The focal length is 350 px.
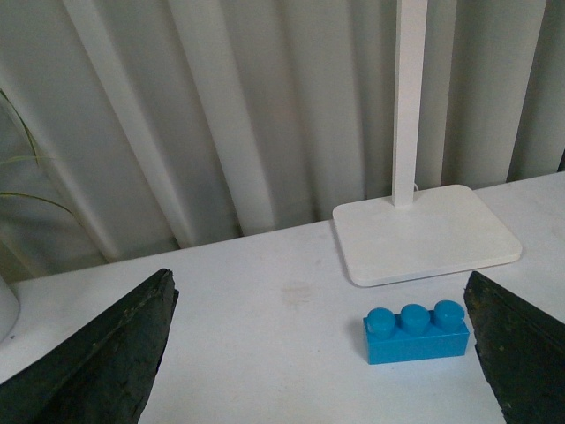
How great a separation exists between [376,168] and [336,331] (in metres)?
0.329

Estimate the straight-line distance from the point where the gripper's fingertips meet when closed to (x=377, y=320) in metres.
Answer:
0.268

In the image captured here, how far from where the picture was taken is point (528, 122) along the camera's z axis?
58.3 cm

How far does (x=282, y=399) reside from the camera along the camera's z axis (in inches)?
14.15

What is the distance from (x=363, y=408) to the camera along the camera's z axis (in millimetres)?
336

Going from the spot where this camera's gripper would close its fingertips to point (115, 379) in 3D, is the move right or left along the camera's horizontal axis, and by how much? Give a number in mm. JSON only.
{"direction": "left", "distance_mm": 44}

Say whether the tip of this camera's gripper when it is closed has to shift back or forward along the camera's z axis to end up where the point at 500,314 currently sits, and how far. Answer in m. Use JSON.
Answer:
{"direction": "back", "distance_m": 0.018}

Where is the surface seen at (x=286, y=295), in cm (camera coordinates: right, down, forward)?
(0.6, 10.5, 47.2)

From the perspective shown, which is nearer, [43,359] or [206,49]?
[43,359]

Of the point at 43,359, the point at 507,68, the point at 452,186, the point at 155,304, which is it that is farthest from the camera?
the point at 452,186

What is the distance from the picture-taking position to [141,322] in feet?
0.260

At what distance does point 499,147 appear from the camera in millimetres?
566

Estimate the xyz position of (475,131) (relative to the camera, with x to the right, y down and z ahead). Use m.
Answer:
(0.316, -0.141, 0.573)

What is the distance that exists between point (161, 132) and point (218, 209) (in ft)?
0.588

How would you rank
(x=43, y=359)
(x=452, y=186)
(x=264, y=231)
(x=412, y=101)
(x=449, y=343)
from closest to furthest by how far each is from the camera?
(x=43, y=359) → (x=449, y=343) → (x=412, y=101) → (x=452, y=186) → (x=264, y=231)

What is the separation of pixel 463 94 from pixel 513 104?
2.83 inches

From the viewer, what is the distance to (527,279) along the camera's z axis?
41.9 centimetres

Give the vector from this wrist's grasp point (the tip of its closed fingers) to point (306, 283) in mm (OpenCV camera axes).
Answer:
(23, 72, 381)

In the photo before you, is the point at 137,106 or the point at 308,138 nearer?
the point at 137,106

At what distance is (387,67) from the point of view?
0.537m

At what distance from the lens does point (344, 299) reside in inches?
17.56

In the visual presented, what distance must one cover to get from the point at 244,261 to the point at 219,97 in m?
0.247

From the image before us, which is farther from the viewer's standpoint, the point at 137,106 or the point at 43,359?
the point at 137,106

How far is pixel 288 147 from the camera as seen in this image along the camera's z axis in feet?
1.969

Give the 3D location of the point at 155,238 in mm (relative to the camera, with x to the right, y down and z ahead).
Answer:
(-246, 42, 685)

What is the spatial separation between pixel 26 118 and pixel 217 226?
342 millimetres

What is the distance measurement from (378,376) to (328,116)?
378mm
